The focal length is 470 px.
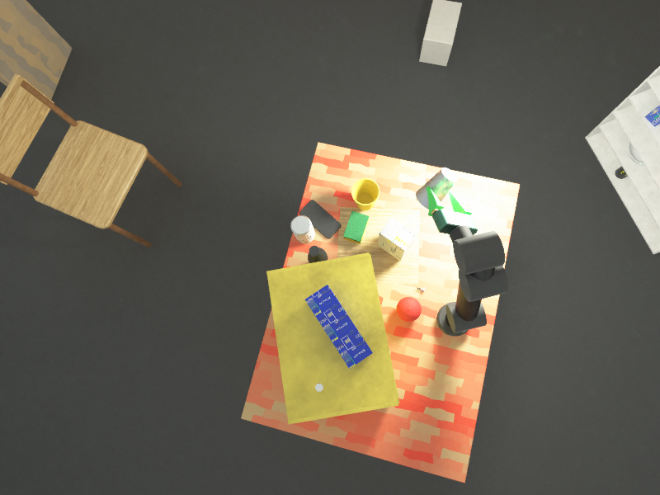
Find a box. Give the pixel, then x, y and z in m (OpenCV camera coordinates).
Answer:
[396,238], at (0.196, -0.026, 1.377)

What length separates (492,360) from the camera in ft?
7.624

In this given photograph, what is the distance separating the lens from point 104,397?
7.940ft

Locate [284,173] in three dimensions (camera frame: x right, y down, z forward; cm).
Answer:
(-25.7, -41.5, 261.6)

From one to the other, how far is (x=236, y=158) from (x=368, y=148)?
75.2cm

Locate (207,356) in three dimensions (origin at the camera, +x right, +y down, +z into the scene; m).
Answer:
(-0.639, 0.570, 2.427)

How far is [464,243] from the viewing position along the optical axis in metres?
1.005

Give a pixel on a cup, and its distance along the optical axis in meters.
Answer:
(437,186), 1.214 meters

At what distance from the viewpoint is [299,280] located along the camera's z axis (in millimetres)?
1291

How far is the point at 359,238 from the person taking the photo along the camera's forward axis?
4.979 feet

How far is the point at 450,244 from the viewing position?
1.530 metres

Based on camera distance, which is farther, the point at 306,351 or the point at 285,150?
the point at 285,150

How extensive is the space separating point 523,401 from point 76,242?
2.519 m

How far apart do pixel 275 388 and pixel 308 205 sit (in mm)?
608

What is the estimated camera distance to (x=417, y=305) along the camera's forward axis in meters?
1.431

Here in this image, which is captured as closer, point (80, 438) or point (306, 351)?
point (306, 351)

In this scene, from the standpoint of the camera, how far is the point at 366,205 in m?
1.485

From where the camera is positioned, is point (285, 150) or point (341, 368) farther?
point (285, 150)

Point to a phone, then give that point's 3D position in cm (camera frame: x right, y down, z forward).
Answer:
(321, 219), at (-2.9, -9.6, 157.1)

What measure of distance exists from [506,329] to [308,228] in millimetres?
1396
